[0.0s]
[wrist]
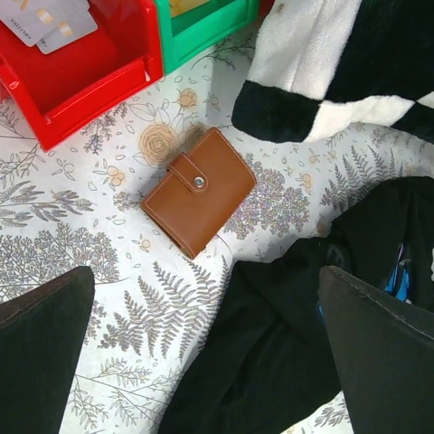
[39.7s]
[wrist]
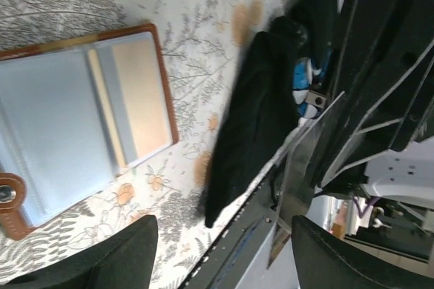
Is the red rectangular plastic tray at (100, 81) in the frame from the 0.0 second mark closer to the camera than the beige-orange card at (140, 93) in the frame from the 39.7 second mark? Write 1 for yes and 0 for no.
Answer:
0
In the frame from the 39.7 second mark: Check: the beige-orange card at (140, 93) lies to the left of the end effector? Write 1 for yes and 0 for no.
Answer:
1
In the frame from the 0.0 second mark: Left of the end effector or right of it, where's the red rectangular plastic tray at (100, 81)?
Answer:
left
